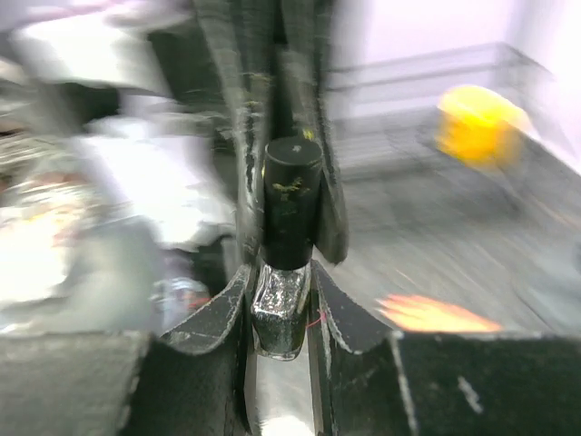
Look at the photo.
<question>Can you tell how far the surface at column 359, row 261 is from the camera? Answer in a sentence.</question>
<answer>In camera coordinates, the surface at column 359, row 261 has a depth of 0.655 m.</answer>
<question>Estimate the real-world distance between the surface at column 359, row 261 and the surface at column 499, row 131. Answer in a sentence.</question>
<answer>A string stretched from the surface at column 359, row 261 to the surface at column 499, row 131 would measure 0.308 m.</answer>
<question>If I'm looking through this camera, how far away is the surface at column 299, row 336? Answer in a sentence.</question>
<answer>The estimated depth of the surface at column 299, row 336 from the camera is 0.108 m.</answer>
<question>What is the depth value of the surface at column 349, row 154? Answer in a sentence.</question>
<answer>The camera depth at the surface at column 349, row 154 is 0.865 m.</answer>
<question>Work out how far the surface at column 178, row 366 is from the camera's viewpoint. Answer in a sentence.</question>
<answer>Along the camera's viewing axis, the surface at column 178, row 366 is 0.045 m out.</answer>
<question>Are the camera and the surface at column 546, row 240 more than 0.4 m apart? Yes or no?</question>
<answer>yes</answer>
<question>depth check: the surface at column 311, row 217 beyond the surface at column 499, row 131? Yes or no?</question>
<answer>no</answer>
